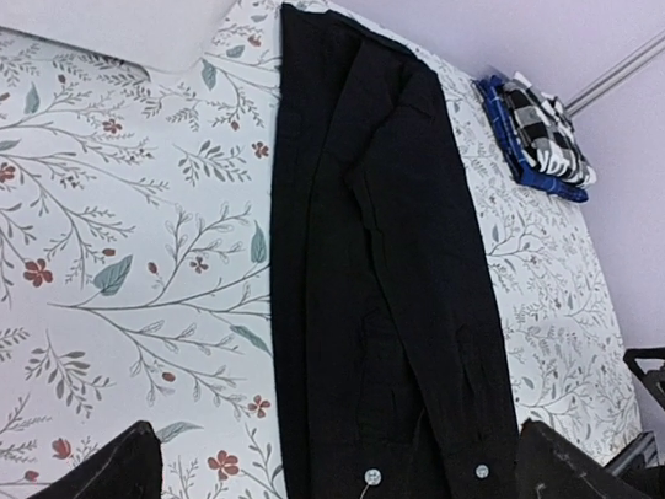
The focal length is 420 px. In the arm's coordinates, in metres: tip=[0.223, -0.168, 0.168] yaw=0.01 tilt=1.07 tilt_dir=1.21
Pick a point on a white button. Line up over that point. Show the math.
White button: at (373, 477)
Where the gripper would land: (179, 442)
Error right in the image ~ 0.131 m
Error up in the image ~ -0.018 m
Image right, in the arm's axes = (cos(yaw), sin(yaw)) = (cos(0.01), sin(0.01)) = (1.000, 0.010)
Image up, in the arm's axes = (-sin(yaw), cos(yaw)) = (-0.010, 1.000)
Move = error right * image right + error up * image up = 0.131 * (1.000, 0.010) + (-0.018) * (-0.010, 1.000) = (0.131, -0.017) m
New position = tip + move = (0.223, -0.168) + (0.131, -0.017) = (0.354, -0.185) m
Distance to move = sqrt(0.131**2 + (-0.017)**2) = 0.132 m
Lined up before moving (within 0.02 m)? 0.132 >= 0.02, so no
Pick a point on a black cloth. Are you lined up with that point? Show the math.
Black cloth: at (392, 366)
Where the gripper would land: (179, 442)
Error right in the image ~ 0.154 m
Error up in the image ~ 0.065 m
Image right, in the arm's axes = (cos(yaw), sin(yaw)) = (cos(0.01), sin(0.01)) = (1.000, 0.010)
Image up, in the arm's axes = (-sin(yaw), cos(yaw)) = (-0.010, 1.000)
Move = error right * image right + error up * image up = 0.154 * (1.000, 0.010) + 0.065 * (-0.010, 1.000) = (0.153, 0.067) m
New position = tip + move = (0.223, -0.168) + (0.153, 0.067) = (0.376, -0.101) m
Distance to move = sqrt(0.153**2 + 0.067**2) = 0.167 m
Lined up (within 0.02 m)? 0.167 >= 0.02, so no
